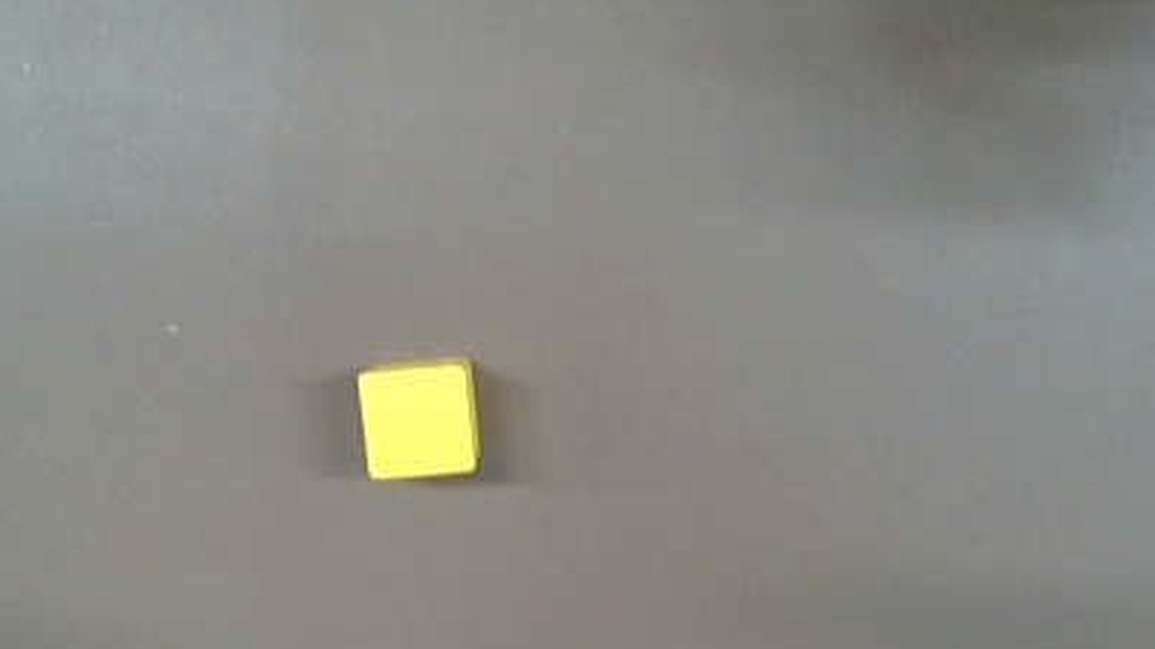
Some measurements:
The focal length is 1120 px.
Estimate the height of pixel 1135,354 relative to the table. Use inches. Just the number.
0.0
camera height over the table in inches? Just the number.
22.0
